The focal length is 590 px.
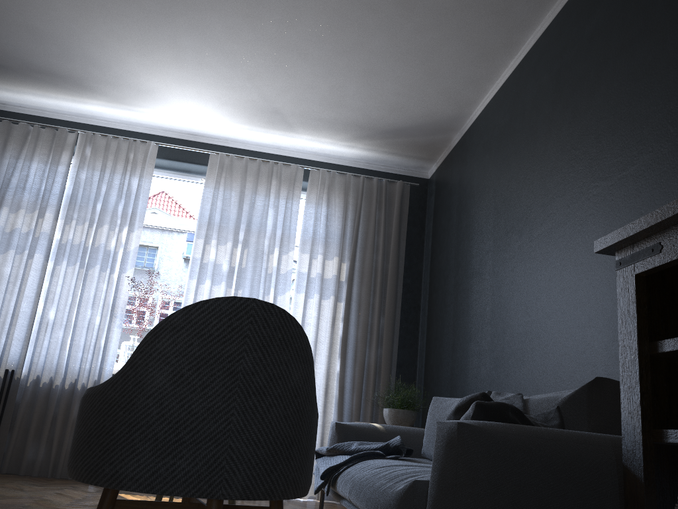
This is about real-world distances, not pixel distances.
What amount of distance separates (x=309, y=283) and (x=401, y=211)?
110 centimetres

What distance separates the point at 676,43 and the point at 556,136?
0.91 m

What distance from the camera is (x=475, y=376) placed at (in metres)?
3.85

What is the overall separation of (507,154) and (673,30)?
153 cm

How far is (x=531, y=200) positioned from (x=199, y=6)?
2.37 meters

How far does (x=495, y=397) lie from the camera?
2.73 metres

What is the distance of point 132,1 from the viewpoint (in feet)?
12.2

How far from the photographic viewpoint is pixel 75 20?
155 inches

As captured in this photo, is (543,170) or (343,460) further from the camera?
(543,170)

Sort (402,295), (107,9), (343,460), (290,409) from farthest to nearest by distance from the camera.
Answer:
(402,295) > (107,9) > (343,460) > (290,409)

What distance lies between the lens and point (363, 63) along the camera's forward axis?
409 centimetres

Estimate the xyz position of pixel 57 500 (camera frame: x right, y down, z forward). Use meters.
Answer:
(-1.61, 1.35, 3.36)

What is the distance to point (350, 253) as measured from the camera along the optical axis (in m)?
5.15

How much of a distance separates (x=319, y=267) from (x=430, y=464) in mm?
2414

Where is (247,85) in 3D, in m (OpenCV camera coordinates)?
(-0.70, -1.37, 4.49)

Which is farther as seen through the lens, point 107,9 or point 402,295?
point 402,295

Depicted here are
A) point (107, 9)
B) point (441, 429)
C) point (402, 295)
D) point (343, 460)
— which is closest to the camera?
point (441, 429)

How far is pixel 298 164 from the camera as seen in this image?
5.48 metres

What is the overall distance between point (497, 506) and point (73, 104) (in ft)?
15.9

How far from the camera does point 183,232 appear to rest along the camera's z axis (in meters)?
5.35

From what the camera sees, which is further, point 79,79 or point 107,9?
point 79,79

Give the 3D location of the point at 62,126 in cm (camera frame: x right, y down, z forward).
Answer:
(-245, -122, 521)

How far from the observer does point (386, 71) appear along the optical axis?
4.16 metres
